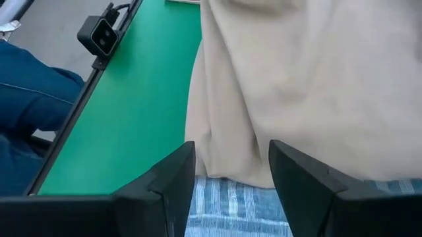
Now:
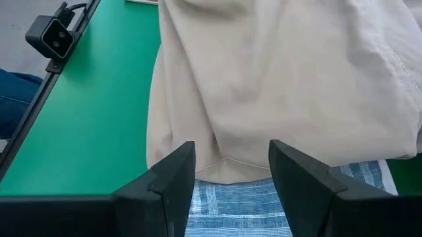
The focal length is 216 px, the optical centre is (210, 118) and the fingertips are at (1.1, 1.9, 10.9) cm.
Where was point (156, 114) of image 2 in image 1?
[195, 113]
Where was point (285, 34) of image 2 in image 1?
[338, 31]
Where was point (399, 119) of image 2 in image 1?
out of view
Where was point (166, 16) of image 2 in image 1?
[208, 14]
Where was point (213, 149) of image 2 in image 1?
[253, 151]
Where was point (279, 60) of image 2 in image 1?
[330, 59]
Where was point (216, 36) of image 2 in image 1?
[261, 34]
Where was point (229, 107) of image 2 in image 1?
[272, 107]
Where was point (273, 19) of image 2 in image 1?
[325, 15]
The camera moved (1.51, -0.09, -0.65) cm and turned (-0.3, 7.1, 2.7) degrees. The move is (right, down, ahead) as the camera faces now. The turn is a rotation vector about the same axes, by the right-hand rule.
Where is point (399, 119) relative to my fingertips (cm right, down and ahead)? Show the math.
In image 1: out of view, so can't triangulate
Estimated depth ≈ 17.0 cm
Right of the camera ≈ 15.1 cm
Down from the camera ≈ 0.1 cm
From the fingertips = (right, down, depth) − fingertips = (15.1, 0.1, 17.0) − (1.1, 1.9, 10.9) = (14.0, -1.8, 6.1) cm
Between the fingers? no
